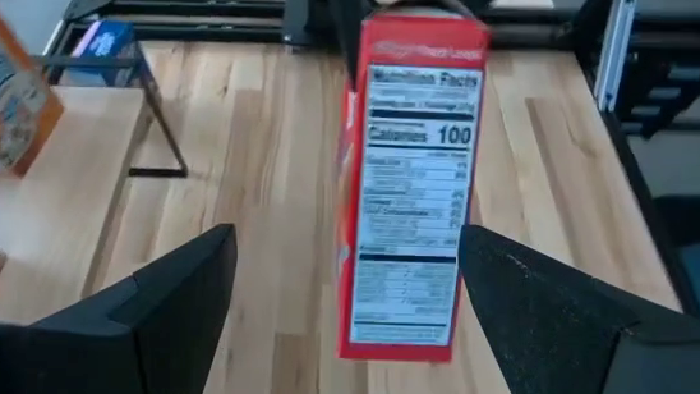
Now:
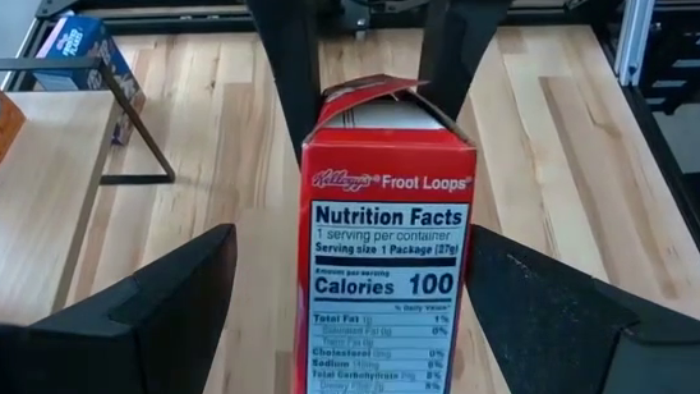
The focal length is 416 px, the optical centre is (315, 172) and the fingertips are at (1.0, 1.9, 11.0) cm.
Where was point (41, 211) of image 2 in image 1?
[77, 192]
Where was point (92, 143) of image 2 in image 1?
[124, 135]
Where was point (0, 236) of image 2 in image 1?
[42, 210]
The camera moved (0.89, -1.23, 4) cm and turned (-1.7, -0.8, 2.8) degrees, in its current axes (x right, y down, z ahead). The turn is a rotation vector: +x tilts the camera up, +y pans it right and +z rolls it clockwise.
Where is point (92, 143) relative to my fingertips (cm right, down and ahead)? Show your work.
In image 1: (124, 135)
Lens distortion: small
Without the rotation = (124, 135) rotated by (1.7, 0.8, -2.8) degrees = (129, 132)
Shift in x = 129 - 92 = 37 px
Pixels from centre = 129 - 315 = -186 px
Depth = (focal length * move right - pixels from centre * move ahead) / shift = (416 * 0.89 - (-186) * 4) / 37 = (370.24 - (-744)) / 37 = 1114.24 / 37 = 30.1 cm
Right of the camera: about -16.4 cm
Down from the camera: about -2.1 cm
From the fingertips = (right, down, depth) - fingertips = (-16.4, -2.1, 30.1) - (1.0, 1.9, 11.0) = (-17.4, -4.0, 19.1) cm
Between the fingers? no
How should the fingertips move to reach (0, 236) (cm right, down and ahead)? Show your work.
In image 1: (42, 210)
Lens distortion: small
Without the rotation = (42, 210) rotated by (1.7, 0.8, -2.8) degrees = (53, 210)
Shift in x = 53 - 0 = 53 px
Pixels from centre = 53 - 315 = -262 px
Depth = (focal length * move right - pixels from centre * move ahead) / shift = (416 * 0.89 - (-262) * 4) / 53 = (370.24 - (-1048)) / 53 = 1418.24 / 53 = 26.8 cm
Right of the camera: about -20.6 cm
Down from the camera: about 4.2 cm
From the fingertips = (right, down, depth) - fingertips = (-20.6, 4.2, 26.8) - (1.0, 1.9, 11.0) = (-21.6, 2.3, 15.8) cm
Between the fingers? no
